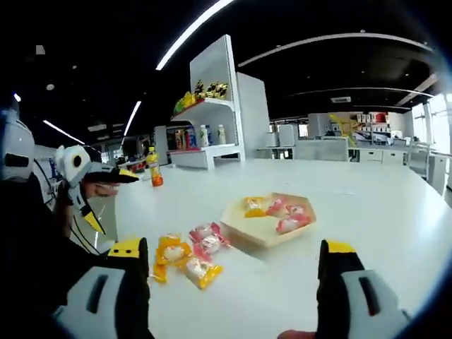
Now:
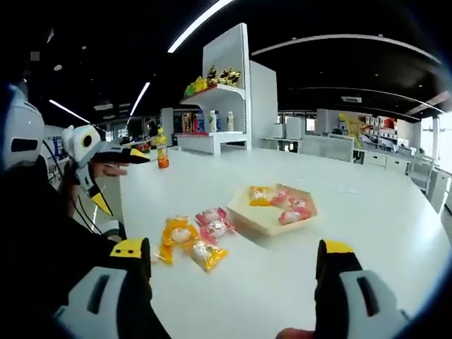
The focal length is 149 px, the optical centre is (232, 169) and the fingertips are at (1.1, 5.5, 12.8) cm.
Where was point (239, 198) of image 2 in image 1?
[233, 211]
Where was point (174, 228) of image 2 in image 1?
[167, 246]
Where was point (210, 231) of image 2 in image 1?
[204, 247]
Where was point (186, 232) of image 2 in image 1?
[179, 250]
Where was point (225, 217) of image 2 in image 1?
[219, 231]
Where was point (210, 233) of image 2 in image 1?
[204, 249]
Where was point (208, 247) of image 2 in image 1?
[203, 264]
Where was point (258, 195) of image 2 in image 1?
[253, 206]
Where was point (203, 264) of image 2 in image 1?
[197, 282]
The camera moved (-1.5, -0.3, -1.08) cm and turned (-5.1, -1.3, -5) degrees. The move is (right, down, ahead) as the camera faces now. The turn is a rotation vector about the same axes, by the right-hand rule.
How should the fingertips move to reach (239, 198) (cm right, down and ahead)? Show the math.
In image 1: (233, 211)
Lens distortion: small
Without the rotation = (233, 211) rotated by (5.1, 1.3, 5) degrees = (233, 197)
Shift in x = 233 - 239 = -6 px, too small to triangulate
Depth ~ 36.6 cm
Right of the camera = (x - centre x) * depth / focal length = (239 - 232) * 36.6 / 149 = 1.7 cm
Down from the camera = (y - centre y) * depth / focal length = (198 - 169) * 36.6 / 149 = 7.1 cm
From the fingertips = (right, down, depth) - fingertips = (1.7, 7.1, 36.6) - (1.1, 5.5, 12.8) = (0.6, 1.6, 23.8) cm
Between the fingers? no
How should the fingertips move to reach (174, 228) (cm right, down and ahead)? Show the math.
In image 1: (167, 246)
Lens distortion: too large to triangulate
Depth ~ 25.5 cm
Right of the camera ~ -11.1 cm
Down from the camera ~ 11.2 cm
From the fingertips = (right, down, depth) - fingertips = (-11.1, 11.2, 25.5) - (1.1, 5.5, 12.8) = (-12.2, 5.7, 12.7) cm
Between the fingers? no
